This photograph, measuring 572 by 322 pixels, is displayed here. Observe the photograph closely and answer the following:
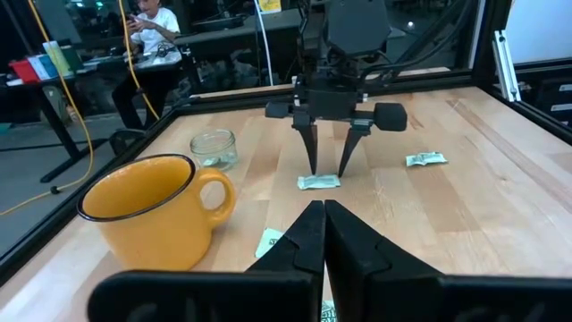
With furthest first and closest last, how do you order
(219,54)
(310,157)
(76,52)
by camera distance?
(76,52) > (219,54) > (310,157)

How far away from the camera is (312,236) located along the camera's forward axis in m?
0.07

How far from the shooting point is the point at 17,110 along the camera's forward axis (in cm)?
393.4

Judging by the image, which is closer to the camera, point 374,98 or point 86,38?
point 374,98

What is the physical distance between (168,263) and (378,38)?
0.31m

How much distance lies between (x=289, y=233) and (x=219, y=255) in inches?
10.52

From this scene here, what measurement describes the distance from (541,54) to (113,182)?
96.8cm

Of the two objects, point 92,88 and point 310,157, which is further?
point 92,88

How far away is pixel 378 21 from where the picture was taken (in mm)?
291

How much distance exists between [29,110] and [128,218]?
5113mm

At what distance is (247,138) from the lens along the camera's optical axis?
1.900 feet

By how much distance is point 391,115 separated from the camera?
36.8cm

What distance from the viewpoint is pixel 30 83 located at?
6.757 feet

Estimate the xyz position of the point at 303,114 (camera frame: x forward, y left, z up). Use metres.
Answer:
(0.386, -0.020, 0.067)

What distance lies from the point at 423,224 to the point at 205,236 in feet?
0.79

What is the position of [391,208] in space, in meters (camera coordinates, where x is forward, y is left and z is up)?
(0.349, -0.124, -0.053)

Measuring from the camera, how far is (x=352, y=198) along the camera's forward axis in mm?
375

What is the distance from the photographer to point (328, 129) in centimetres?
56.6

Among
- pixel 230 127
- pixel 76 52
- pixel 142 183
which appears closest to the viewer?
pixel 142 183

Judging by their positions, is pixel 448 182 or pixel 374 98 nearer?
pixel 448 182

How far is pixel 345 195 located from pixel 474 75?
507 mm

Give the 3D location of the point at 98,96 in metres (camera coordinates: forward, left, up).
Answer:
(3.301, 2.187, 0.789)

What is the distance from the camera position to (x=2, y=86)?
208.5cm
